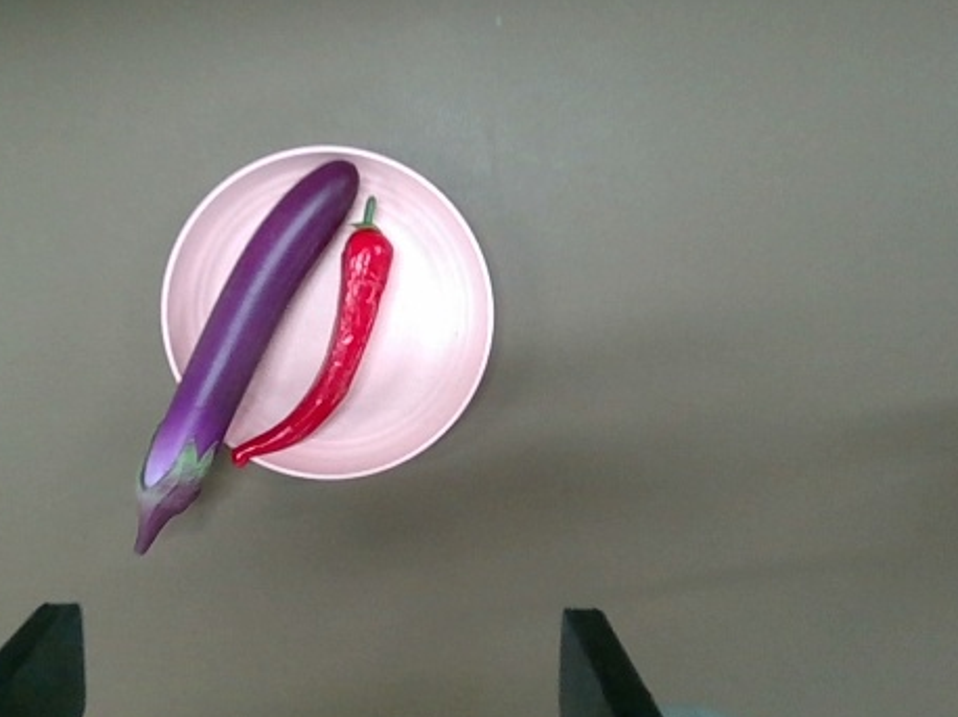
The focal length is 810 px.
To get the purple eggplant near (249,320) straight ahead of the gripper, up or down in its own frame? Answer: Up
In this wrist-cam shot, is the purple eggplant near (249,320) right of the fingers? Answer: No
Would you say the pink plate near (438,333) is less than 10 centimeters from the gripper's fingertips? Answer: No
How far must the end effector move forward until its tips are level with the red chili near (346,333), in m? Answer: 0.312 meters
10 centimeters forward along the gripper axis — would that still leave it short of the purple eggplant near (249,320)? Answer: Yes
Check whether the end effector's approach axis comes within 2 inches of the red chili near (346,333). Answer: Yes
